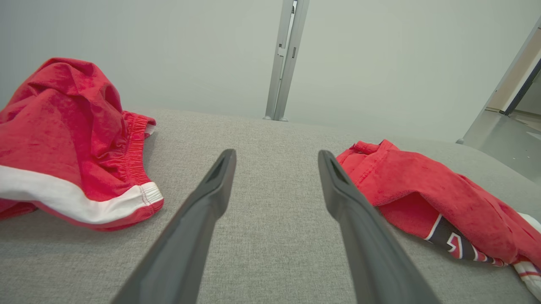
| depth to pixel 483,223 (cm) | 20.1 |
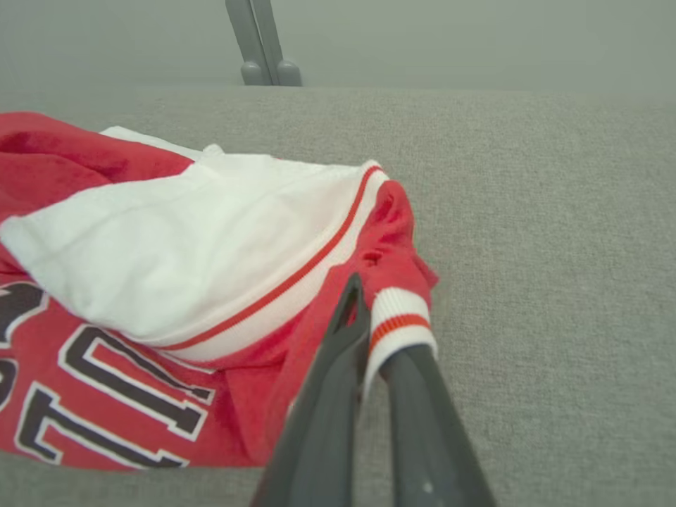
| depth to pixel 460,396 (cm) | 15.2 |
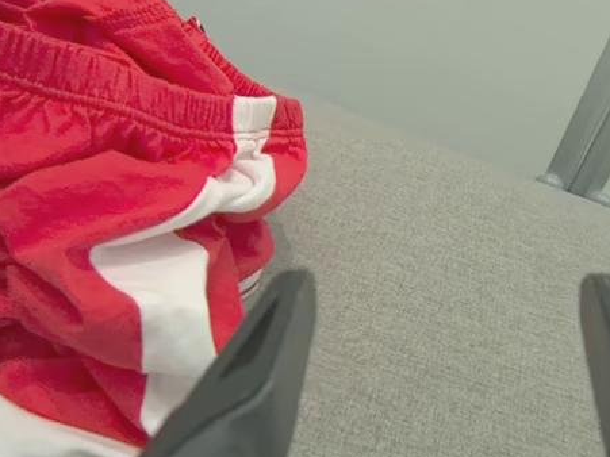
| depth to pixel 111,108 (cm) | 22.4 |
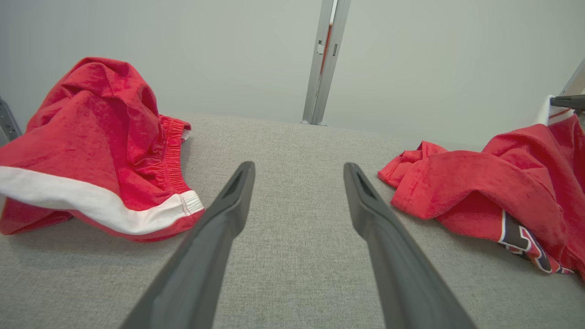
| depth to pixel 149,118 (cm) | 21.0 |
